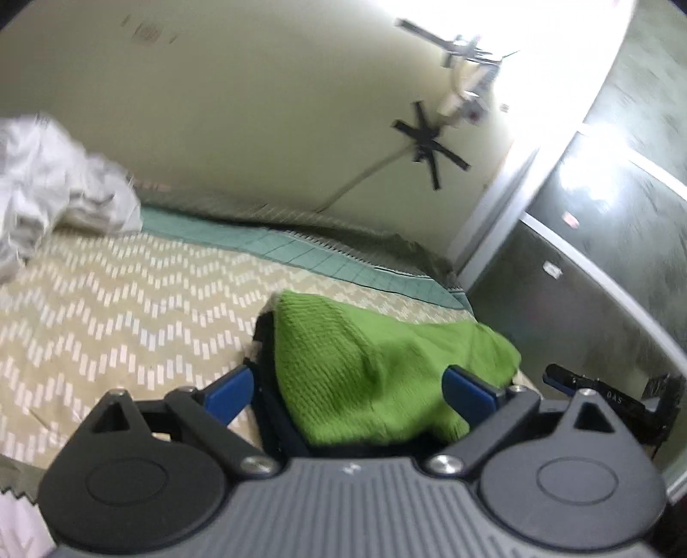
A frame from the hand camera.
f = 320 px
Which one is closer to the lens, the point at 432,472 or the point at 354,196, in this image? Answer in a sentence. Depth-wise, of the point at 432,472 and the point at 354,196, the nearer is the point at 432,472.
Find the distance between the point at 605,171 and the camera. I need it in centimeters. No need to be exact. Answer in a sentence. Seen from the camera, the point at 605,171 lies at a depth of 49 centimeters.
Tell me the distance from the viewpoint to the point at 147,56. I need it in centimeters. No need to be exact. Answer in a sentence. Measured from the camera, the point at 147,56 is 26 centimeters away.
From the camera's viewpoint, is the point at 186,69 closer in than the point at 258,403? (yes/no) No
